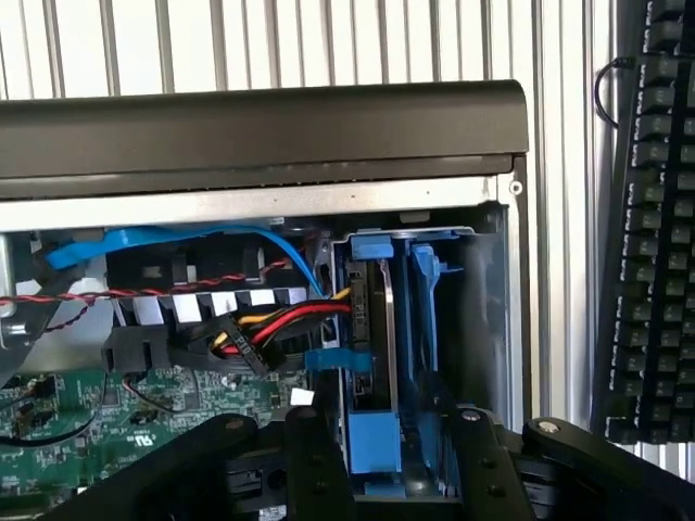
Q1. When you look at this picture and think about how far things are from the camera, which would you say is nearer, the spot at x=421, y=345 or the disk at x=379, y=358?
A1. disk at x=379, y=358

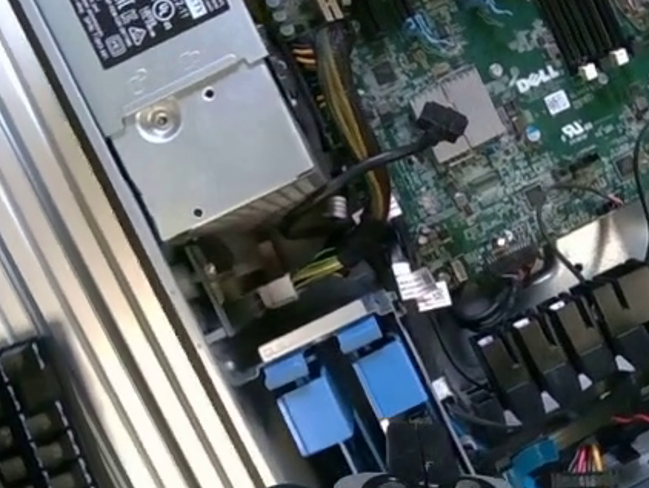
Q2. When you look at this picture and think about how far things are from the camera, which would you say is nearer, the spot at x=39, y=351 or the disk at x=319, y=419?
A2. disk at x=319, y=419

